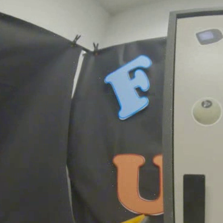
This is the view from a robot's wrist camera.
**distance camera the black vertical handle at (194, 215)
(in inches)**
9.8

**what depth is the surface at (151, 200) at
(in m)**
0.777

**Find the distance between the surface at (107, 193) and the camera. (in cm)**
92.2

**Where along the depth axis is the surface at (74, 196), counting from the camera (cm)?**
100.7

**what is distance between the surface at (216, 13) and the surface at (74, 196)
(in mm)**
1125

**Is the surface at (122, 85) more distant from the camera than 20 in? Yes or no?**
Yes

